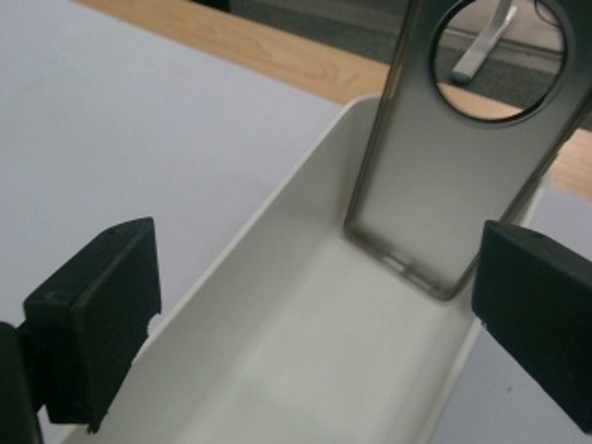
Kindly provide the distance between the phone case seen at [459, 176] and the bin seen at [302, 370].
1: 13.3 cm
2: 5.2 cm
3: 8.3 cm
4: 3.2 cm
1
Depth to point [363, 269], please.
1: 25.8 cm
2: 17.8 cm
1
From where this photo was taken, how far away is the bin seen at [302, 370]?
1: 22.5 cm
2: 35.3 cm
1
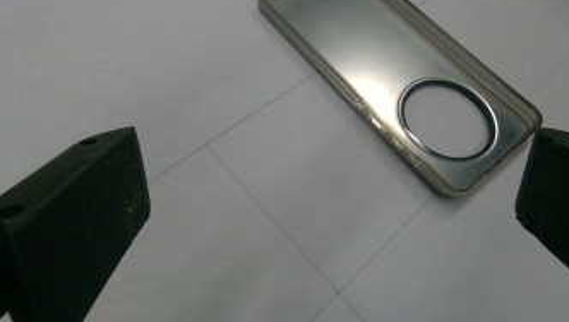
Kindly provide the distance between the phone case seen at [400, 69] and point [516, 28].
1: 9.8 cm
2: 16.6 cm
1
Depth to the phone case seen at [400, 69], please.
1: 33.0 cm
2: 21.8 cm
2
From where this photo was taken, how far away is point [203, 300]?
1: 30.0 cm
2: 15.2 cm
2
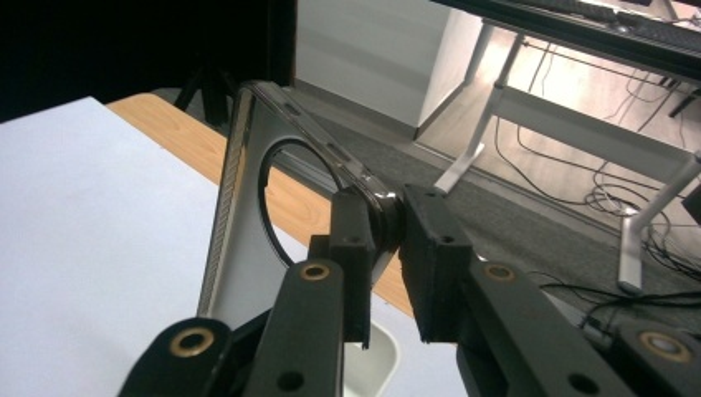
Kindly provide the distance between point [113, 225] and point [25, 202].
1: 54.1 cm
2: 5.3 cm
3: 11.5 cm
4: 24.9 cm
3
Depth to point [432, 157], please.
1: 173.1 cm
2: 306.4 cm
1
From where this photo was taken, how far away is the case seen at [248, 215]?
1: 34.1 cm
2: 16.2 cm
2
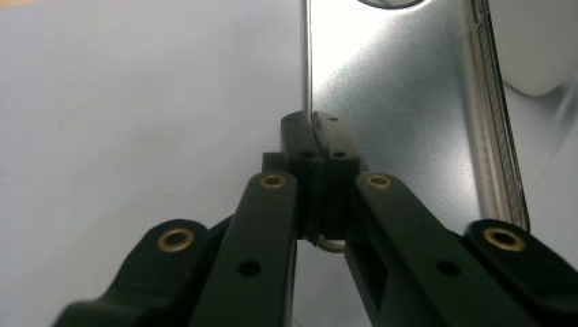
Kindly provide the distance between the case seen at [401, 116] and point [370, 194].
1: 2.8 cm
2: 5.0 cm
3: 9.1 cm
4: 1.5 cm
3
Depth to the case seen at [401, 116], please.
1: 25.7 cm
2: 15.0 cm
3: 8.8 cm
2
From where this photo was taken, how far away is point [351, 154]?
1: 8.6 cm
2: 4.4 cm
3: 2.2 cm
1
